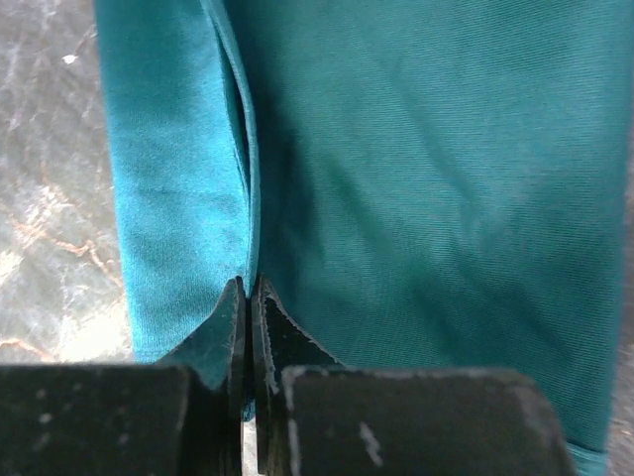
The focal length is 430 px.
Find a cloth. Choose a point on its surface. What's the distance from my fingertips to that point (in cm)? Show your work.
Where the fingertips would meet: pixel (250, 288), depth ≈ 15.0 cm
Cloth: pixel (422, 205), depth ≈ 13.1 cm
Forward = object depth - fingertip depth = 13.1 - 15.0 = -1.9 cm
Right of the fingertips ≈ 5.3 cm
Down from the fingertips ≈ -2.7 cm
Straight-line distance = √(forward² + right² + down²) = √((-1.9)² + 5.3² + (-2.7)²) = 6.2 cm
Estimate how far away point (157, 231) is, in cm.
16.4
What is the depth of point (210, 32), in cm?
15.0
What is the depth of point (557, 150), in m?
0.116
